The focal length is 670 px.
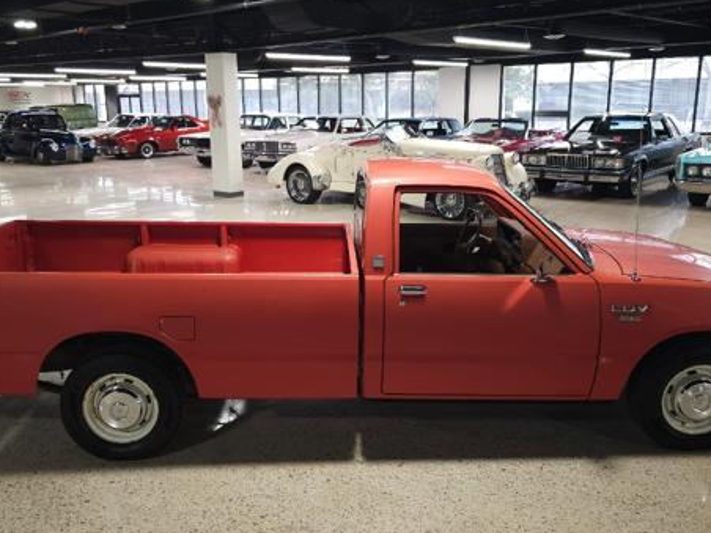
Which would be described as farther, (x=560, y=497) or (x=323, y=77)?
(x=323, y=77)

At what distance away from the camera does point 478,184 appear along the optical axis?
385 centimetres

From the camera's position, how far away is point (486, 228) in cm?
463

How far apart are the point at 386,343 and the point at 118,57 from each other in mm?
18528

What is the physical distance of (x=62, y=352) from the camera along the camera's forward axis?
12.3 feet

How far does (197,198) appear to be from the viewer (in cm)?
1457

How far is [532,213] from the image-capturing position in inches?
151

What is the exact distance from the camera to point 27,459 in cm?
390

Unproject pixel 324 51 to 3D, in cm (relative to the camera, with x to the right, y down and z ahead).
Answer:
(-97, -677, 2097)

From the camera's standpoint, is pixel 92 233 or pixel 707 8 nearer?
pixel 92 233

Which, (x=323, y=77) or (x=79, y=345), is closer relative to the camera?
(x=79, y=345)

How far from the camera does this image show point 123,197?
14.6m

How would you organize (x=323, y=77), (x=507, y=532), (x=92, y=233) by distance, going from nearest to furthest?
(x=507, y=532)
(x=92, y=233)
(x=323, y=77)

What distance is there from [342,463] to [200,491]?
808 mm

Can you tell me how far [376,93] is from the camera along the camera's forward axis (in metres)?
32.7

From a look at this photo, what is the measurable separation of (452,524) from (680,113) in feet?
82.5

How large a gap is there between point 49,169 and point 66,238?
17873mm

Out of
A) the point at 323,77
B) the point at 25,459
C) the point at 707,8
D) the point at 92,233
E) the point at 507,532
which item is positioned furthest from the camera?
the point at 323,77

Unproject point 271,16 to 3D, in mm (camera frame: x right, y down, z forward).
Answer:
(-1921, -5707, 15214)

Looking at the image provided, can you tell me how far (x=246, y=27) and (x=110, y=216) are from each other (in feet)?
19.5

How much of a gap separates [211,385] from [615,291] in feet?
7.55

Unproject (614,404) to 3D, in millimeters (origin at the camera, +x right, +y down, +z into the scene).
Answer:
(1784, 954, 4626)

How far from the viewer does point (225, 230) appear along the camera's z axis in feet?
16.3
